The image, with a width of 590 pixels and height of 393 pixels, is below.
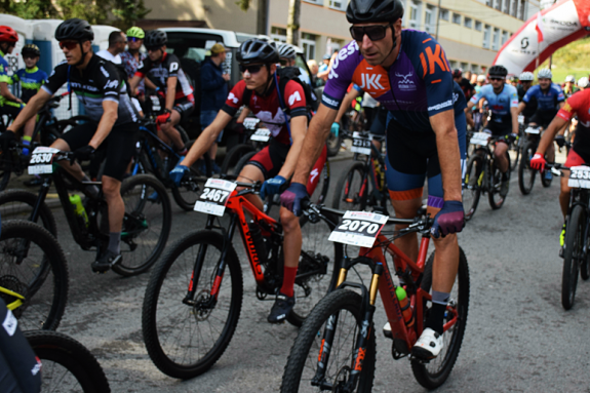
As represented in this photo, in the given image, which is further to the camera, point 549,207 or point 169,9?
point 169,9

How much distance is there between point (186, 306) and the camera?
3.76 metres

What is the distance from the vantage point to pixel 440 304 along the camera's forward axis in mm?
3373

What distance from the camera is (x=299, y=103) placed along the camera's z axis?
4673mm

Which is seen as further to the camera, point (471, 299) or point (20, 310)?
point (471, 299)

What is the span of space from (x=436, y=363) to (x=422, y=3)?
143 feet

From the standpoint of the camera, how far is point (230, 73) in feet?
36.6

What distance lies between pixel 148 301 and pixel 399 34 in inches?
76.1

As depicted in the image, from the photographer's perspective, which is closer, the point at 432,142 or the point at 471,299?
the point at 432,142

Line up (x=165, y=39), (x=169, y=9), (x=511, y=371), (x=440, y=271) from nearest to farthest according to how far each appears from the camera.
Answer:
(x=440, y=271) < (x=511, y=371) < (x=165, y=39) < (x=169, y=9)

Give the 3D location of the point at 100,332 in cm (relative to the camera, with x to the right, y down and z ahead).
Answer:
(-131, 92, 437)

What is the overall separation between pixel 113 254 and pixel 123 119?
1143 millimetres

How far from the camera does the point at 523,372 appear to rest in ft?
13.3

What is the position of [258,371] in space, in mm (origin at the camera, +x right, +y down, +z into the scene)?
(-222, 1060, 3903)

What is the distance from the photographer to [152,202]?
591 cm

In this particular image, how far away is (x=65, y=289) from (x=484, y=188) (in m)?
6.54

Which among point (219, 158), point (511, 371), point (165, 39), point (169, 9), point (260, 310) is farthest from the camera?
point (169, 9)

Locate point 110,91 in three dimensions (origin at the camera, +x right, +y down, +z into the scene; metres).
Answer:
(-1.44, -0.82, 5.06)

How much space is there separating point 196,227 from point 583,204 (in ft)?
13.5

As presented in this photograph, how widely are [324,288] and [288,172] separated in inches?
54.7

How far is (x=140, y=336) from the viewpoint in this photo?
4.38m

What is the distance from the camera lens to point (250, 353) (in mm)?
4174

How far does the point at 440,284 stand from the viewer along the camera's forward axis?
341 cm
